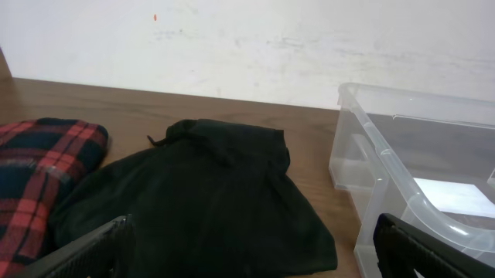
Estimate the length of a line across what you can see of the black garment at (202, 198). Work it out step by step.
True size ≈ 26.3 cm
Opposite edges: (68, 198), (304, 198)
Size in pixels = 304 − 68 = 236 px
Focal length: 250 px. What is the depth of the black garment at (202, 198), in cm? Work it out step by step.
Distance from the camera = focal length × true size / size in pixels = 250 × 26.3 / 236 = 27.9 cm
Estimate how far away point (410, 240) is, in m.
0.073
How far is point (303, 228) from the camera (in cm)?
27.1
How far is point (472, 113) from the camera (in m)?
0.375
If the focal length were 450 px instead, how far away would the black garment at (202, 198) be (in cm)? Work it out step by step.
Distance from the camera = focal length × true size / size in pixels = 450 × 26.3 / 236 = 50.1 cm
